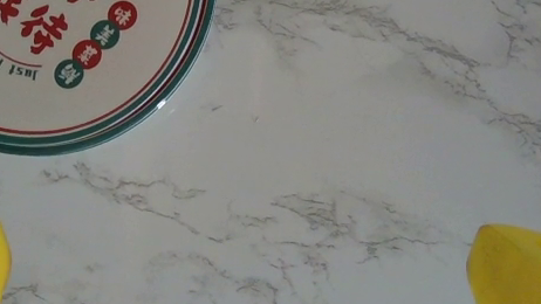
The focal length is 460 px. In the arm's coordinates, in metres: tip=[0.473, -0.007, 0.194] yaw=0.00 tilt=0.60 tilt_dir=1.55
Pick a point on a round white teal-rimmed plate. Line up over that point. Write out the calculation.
Round white teal-rimmed plate: pixel (40, 6)
Spot straight below the gripper: (237, 178)
Error right in the image ≈ -0.112 m
Error up in the image ≈ 0.098 m
Image right, in the arm's axes = (cos(yaw), sin(yaw)) = (cos(0.00), sin(0.00)) = (1.000, 0.000)
Image up, in the arm's axes = (-sin(yaw), cos(yaw)) = (0.000, 1.000)
Move = error right · image right + error up · image up = -0.112 · (1.000, 0.000) + 0.098 · (0.000, 1.000) = (-0.112, 0.098) m
New position = tip + move = (0.473, -0.007) + (-0.112, 0.098) = (0.361, 0.091) m
Distance to move = √((-0.112)² + 0.098²) = 0.149 m
Already lined up (within 0.02 m)? 0.149 ≥ 0.02, so no
